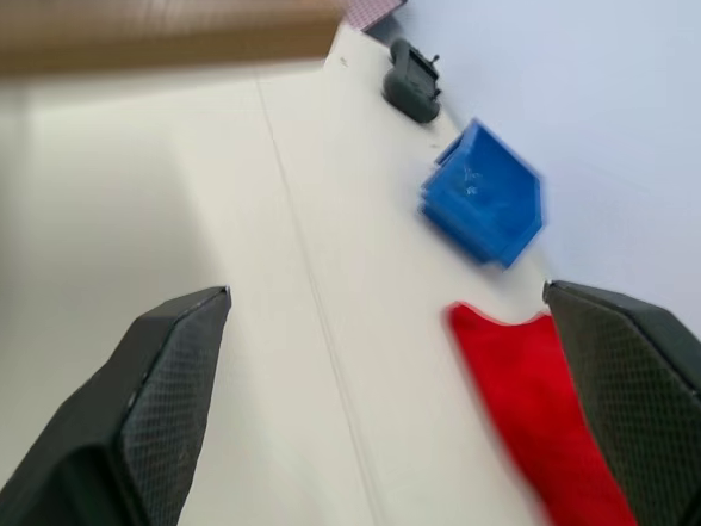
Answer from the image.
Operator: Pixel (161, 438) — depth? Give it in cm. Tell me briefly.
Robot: 6.6 centimetres.
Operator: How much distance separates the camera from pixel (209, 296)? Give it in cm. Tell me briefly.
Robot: 9.1 centimetres from the camera.
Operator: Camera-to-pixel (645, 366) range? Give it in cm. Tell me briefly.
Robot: Its depth is about 7.0 centimetres.
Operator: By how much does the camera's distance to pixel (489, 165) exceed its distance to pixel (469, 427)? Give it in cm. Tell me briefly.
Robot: Just about 24.8 centimetres.
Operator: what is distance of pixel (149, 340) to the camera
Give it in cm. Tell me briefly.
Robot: Roughly 7.1 centimetres from the viewpoint.
